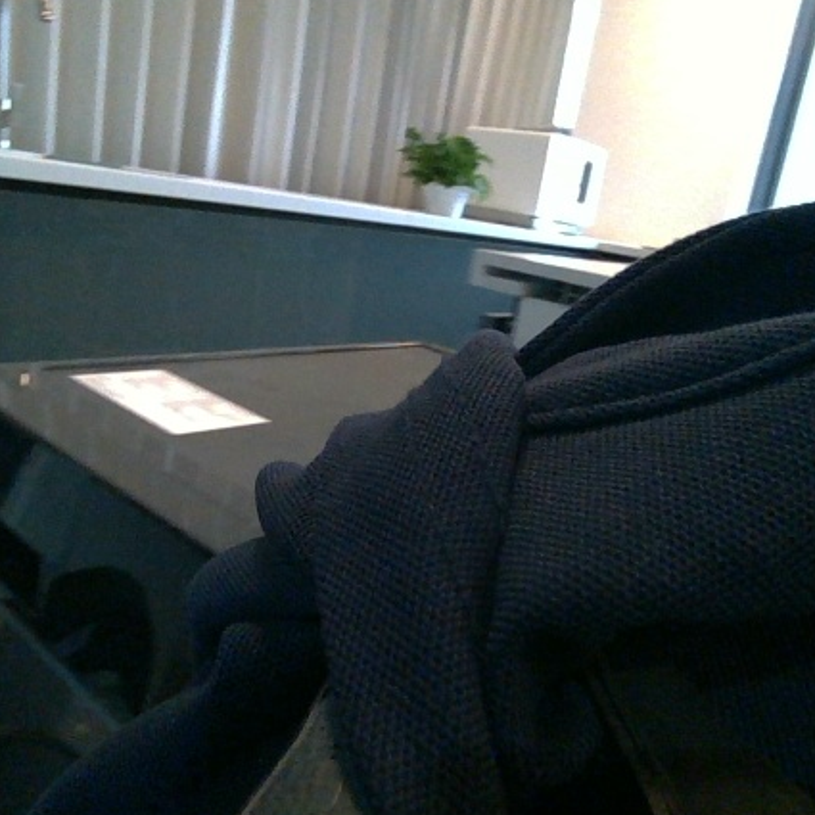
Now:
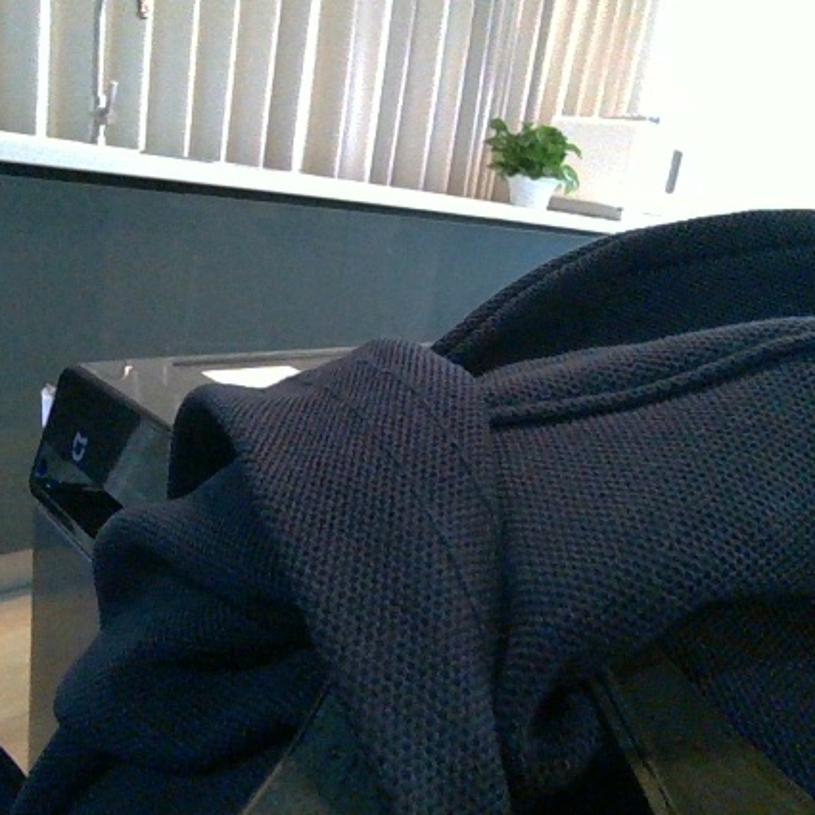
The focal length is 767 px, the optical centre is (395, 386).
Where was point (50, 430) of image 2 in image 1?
out of view
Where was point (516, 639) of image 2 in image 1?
on the gripper
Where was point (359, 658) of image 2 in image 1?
on the gripper
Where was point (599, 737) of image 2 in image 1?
on the gripper
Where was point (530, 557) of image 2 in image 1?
on the gripper
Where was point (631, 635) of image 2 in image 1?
on the gripper
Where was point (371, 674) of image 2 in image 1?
on the gripper
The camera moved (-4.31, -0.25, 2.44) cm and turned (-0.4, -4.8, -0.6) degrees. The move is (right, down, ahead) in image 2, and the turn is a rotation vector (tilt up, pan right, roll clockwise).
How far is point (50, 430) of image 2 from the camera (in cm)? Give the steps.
In image 1: out of view, so can't triangulate
Depth by eye ≈ 48.5 cm
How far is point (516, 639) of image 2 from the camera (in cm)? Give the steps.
In image 1: it moves with the camera, so can't triangulate
Depth by eye ≈ 6.9 cm
